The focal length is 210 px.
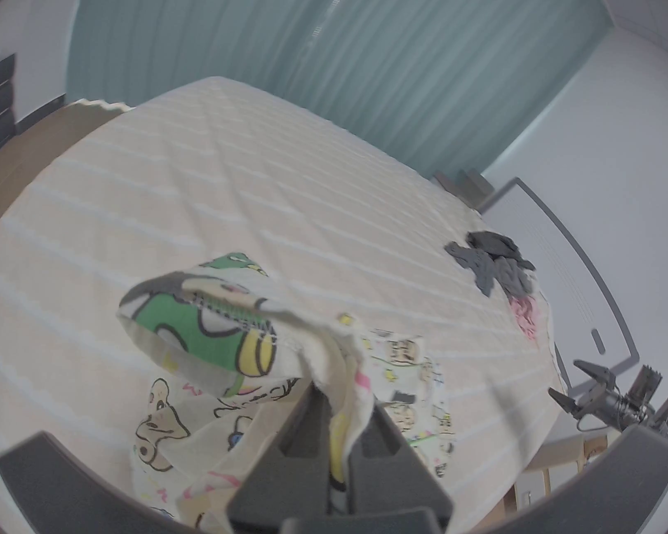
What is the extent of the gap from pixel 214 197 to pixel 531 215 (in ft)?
5.81

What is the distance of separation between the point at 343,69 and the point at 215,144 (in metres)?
1.07

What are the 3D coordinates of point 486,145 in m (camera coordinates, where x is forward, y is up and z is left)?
(1.365, 1.000, -1.257)

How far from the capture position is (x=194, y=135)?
1.249ft

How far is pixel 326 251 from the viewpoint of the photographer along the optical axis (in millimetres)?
375

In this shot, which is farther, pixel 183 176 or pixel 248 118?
pixel 248 118

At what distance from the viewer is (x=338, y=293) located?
333 mm

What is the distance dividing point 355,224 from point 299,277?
0.22 meters

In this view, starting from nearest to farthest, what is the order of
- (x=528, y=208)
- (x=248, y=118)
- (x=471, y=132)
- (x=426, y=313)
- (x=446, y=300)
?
1. (x=426, y=313)
2. (x=446, y=300)
3. (x=248, y=118)
4. (x=528, y=208)
5. (x=471, y=132)

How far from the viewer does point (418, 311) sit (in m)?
0.41

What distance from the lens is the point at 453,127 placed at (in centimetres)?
124.7

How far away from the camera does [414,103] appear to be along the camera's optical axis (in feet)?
3.66

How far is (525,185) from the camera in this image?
3.861ft

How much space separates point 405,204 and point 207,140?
2.134 ft

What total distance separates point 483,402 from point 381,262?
0.38 metres

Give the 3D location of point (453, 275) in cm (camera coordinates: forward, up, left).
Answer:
(59.8, -2.5, -36.5)

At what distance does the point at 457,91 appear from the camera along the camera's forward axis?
1.02m

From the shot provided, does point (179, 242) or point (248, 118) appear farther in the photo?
point (248, 118)

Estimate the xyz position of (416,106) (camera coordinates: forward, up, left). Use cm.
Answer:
(113.6, 105.1, -53.9)

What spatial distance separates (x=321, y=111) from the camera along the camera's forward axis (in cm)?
114.5

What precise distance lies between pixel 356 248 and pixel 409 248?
0.19 meters

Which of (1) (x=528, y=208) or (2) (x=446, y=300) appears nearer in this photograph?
(2) (x=446, y=300)

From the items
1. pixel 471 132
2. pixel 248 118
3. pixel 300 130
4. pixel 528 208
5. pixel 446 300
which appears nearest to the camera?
pixel 446 300
